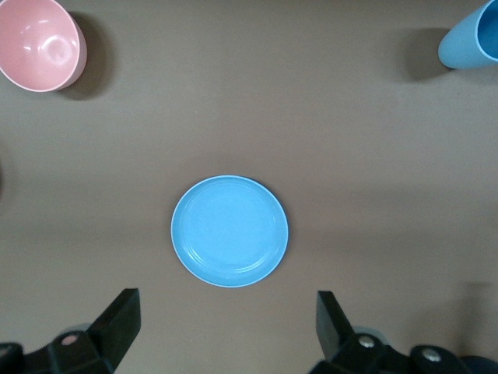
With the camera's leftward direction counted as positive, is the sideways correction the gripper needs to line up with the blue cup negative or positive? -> negative
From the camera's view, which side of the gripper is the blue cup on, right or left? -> right
